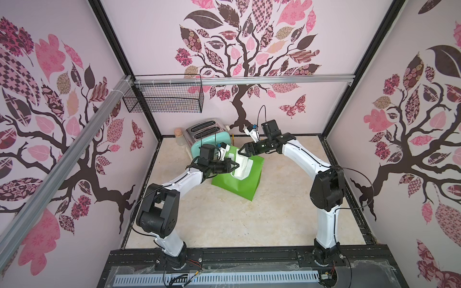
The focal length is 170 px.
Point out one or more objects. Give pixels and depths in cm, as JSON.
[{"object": "small glass jar cork lid", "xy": [179, 132], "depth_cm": 110.5}, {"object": "black wire basket", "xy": [139, 98], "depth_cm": 97.8}, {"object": "mint green chrome toaster", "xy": [213, 131], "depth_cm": 100.4}]
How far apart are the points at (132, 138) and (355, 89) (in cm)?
127.7
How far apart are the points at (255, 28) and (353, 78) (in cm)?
59.0
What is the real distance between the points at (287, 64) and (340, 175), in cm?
64.4
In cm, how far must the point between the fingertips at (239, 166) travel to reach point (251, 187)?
12.2
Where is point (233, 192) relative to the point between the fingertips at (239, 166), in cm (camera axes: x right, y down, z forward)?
-2.6, 13.7, 2.3
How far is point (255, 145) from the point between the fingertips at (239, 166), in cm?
14.7
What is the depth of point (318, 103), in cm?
111.1
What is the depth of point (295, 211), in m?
0.89
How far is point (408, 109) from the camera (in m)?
0.68
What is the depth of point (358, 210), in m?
0.95
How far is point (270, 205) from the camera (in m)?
0.91
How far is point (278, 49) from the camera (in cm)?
84.2
